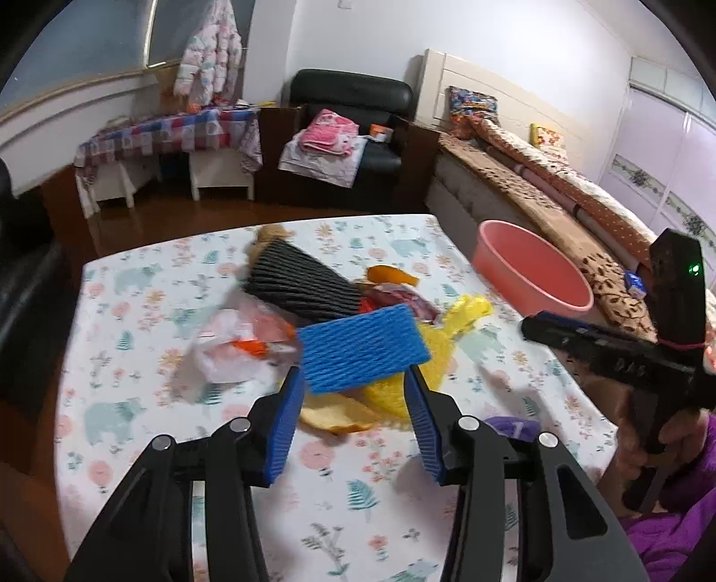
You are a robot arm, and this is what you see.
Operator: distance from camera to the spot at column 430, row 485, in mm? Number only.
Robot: 157
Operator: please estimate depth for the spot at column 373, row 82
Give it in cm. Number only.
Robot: 135
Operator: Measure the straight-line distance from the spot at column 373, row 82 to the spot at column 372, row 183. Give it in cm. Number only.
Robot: 82
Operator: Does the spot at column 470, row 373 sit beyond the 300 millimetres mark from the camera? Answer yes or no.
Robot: no
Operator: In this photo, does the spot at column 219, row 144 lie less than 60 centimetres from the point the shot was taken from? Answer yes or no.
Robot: no
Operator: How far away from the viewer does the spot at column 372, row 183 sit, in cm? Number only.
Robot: 130
